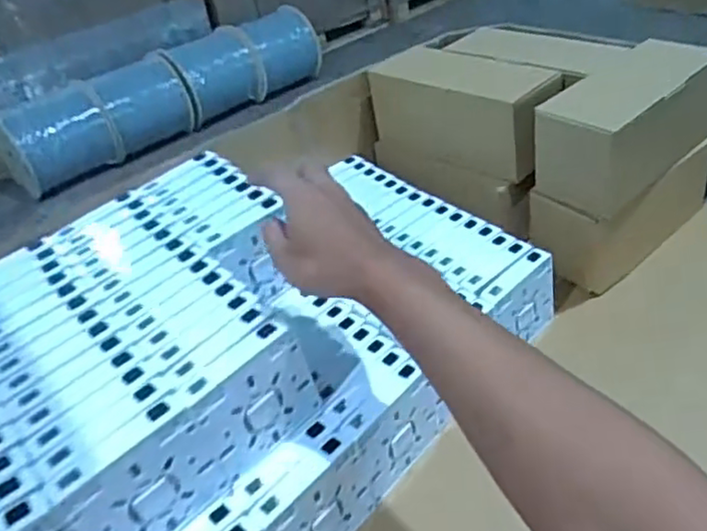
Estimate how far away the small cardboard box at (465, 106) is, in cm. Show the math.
Opposite edges: (368, 79), (534, 127)
Actual span ≈ 20.3 cm
Span in pixels = √((534 − 368)² + (127 − 79)²) = 173 px
Focal length ≈ 660 px
Depth = focal length × actual span / span in pixels = 660 × 20.3 / 173 = 77.4 cm
